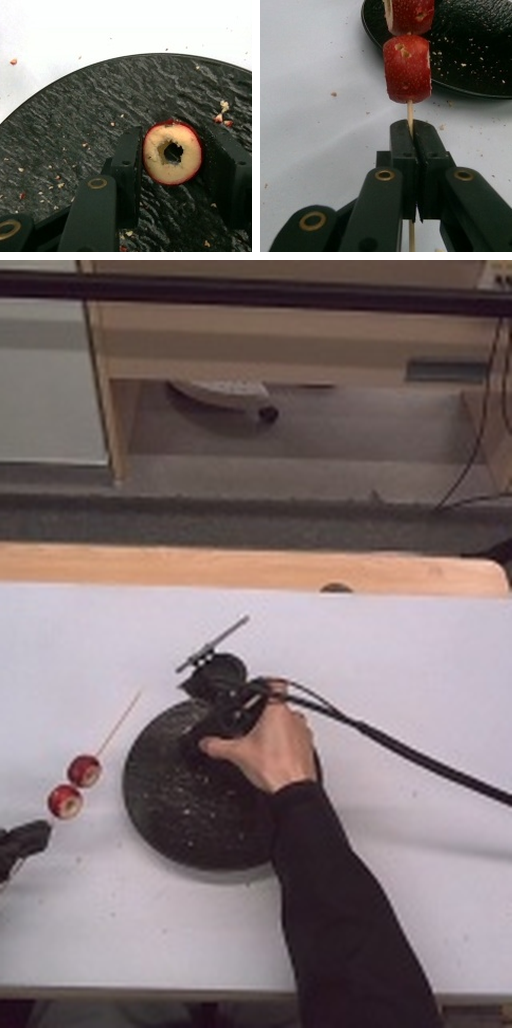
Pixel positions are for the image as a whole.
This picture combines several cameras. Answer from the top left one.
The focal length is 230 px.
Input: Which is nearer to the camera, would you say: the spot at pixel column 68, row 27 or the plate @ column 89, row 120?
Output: plate @ column 89, row 120
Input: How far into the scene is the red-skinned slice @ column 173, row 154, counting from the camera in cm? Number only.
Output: 8.9
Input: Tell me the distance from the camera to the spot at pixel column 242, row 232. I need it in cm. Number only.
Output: 10.0
